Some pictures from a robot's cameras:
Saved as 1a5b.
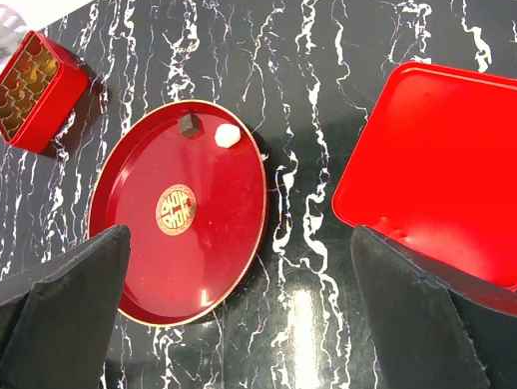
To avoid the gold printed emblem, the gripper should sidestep right.
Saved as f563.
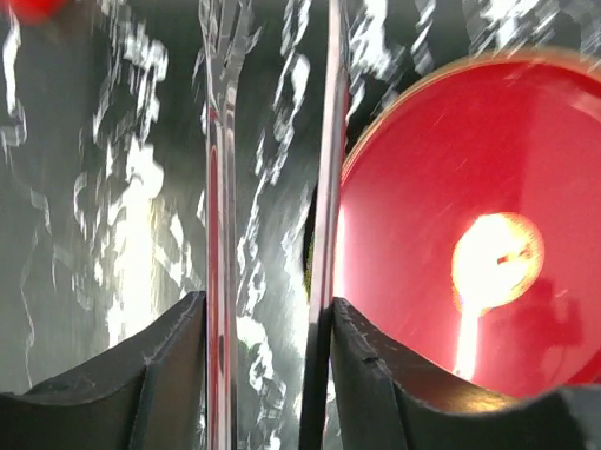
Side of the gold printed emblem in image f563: right.
